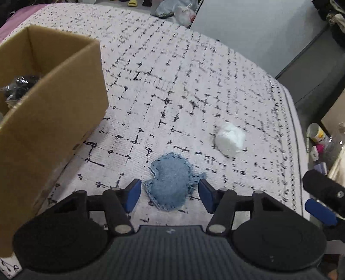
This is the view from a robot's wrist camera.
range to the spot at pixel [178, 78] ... 0.26m.
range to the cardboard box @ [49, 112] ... 0.08m.
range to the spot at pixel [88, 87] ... 0.11m.
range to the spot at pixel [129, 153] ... 0.18m.
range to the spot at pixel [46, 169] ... 0.10m.
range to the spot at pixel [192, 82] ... 0.26m.
